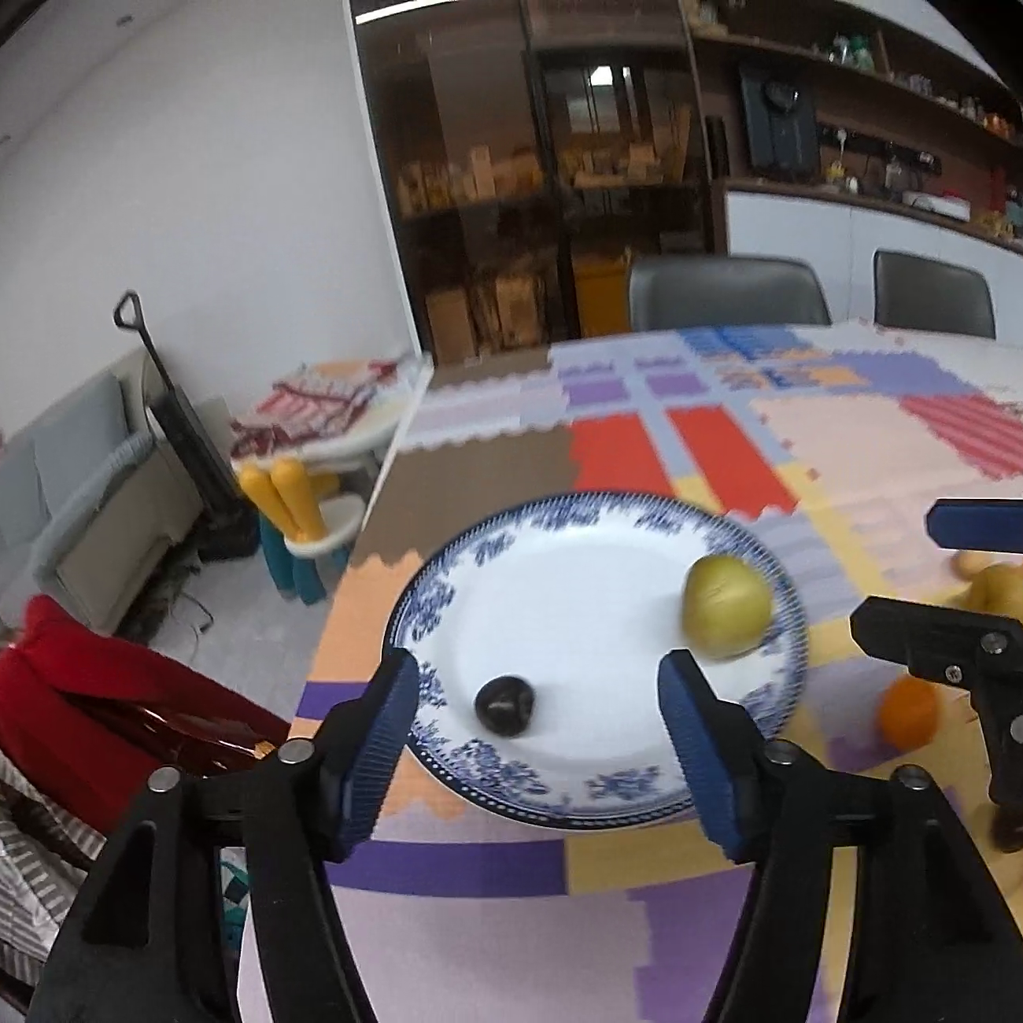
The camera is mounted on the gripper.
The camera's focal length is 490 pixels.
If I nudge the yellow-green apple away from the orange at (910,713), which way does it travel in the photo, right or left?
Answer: Left
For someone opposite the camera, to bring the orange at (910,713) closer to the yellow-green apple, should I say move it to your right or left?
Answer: Right
